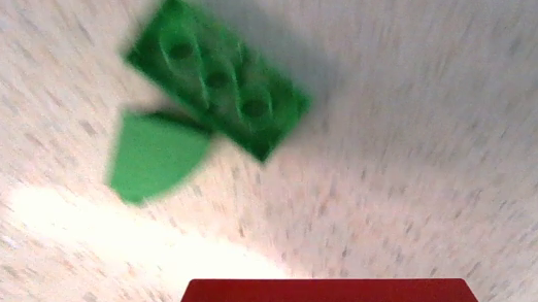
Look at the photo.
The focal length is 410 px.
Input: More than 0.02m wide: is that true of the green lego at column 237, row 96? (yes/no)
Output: Yes.
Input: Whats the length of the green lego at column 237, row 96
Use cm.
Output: Approximately 6.2cm.
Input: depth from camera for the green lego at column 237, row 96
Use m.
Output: Approximately 0.148m.
